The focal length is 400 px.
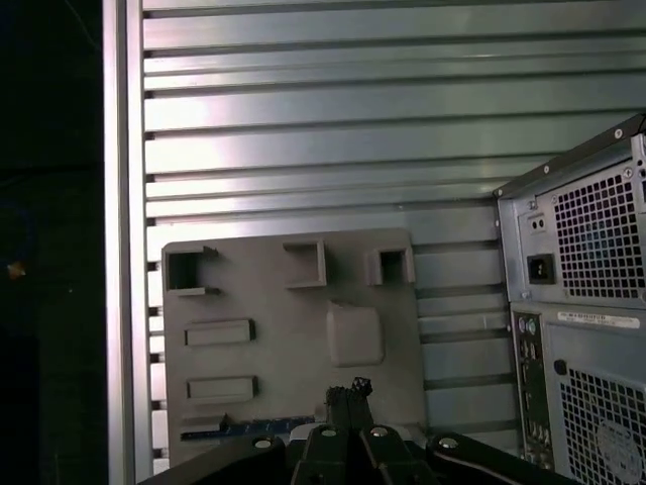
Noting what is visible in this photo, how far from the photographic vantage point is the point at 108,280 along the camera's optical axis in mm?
349

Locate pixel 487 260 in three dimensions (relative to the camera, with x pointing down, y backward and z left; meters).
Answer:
(0.011, -0.359, -0.149)

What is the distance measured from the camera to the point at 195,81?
0.370 metres

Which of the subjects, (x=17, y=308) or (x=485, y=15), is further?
(x=17, y=308)

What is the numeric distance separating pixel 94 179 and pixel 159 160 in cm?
96.8

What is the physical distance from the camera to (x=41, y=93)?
3.945ft

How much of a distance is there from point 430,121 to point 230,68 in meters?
0.193

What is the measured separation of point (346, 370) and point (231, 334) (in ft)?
0.332

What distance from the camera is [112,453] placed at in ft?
1.098

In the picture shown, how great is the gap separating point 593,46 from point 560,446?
0.363 meters

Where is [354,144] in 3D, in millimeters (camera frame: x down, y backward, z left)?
(-94, -366, -30)

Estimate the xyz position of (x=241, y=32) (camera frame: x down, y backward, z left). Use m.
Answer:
(-0.203, -0.375, 0.075)

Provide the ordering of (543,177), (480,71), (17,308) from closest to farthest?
(543,177) < (480,71) < (17,308)

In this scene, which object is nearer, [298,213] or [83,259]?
[298,213]

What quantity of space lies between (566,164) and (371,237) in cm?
15.6

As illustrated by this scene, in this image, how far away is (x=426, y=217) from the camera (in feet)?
1.186

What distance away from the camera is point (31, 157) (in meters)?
1.178

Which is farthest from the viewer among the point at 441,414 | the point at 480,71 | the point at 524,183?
the point at 480,71

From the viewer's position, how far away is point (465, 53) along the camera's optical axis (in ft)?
1.242

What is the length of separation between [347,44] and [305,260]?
21.0 centimetres

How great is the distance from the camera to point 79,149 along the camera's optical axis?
1.181 metres

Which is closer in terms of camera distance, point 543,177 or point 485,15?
point 543,177

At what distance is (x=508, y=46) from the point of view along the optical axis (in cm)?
38.1
